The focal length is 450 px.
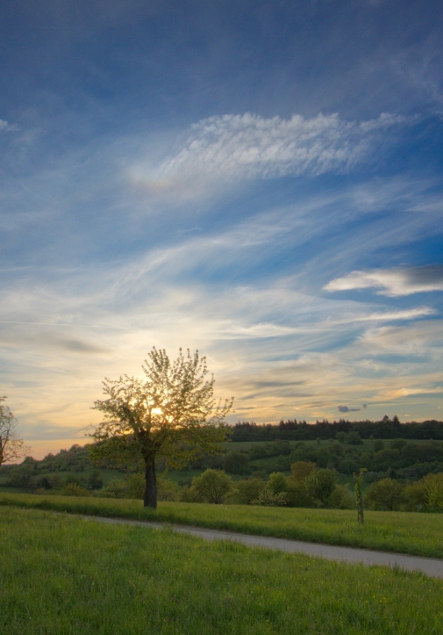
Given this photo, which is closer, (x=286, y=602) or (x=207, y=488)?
(x=286, y=602)

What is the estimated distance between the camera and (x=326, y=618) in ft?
22.9

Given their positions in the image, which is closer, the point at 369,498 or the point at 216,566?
the point at 216,566

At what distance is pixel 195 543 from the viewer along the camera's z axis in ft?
45.6

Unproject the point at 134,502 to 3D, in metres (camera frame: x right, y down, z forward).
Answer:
(-6.20, 13.34, 32.05)

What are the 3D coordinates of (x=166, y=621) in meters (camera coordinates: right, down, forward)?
(-0.83, 4.56, 6.77)

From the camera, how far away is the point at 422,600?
8.11 meters

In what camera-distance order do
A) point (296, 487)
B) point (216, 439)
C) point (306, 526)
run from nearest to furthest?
point (306, 526) < point (216, 439) < point (296, 487)

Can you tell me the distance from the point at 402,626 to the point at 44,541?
9.99 m

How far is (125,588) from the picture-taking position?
831cm

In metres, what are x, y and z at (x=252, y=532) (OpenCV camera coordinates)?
(1.34, 9.71, 20.38)

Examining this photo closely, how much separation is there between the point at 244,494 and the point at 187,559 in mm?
69618

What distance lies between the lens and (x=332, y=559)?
41.9 ft

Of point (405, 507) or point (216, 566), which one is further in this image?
point (405, 507)

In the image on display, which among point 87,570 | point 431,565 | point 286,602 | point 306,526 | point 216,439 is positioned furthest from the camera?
point 216,439

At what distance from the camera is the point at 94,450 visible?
2705 centimetres

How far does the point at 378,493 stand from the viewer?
78.0 m

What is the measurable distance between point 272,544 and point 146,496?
1248 cm

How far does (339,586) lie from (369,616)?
6.16 feet

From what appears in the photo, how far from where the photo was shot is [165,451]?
89.8ft

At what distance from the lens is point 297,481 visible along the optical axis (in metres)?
78.7

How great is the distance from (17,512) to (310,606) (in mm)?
19397

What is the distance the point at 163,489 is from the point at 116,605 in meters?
75.1
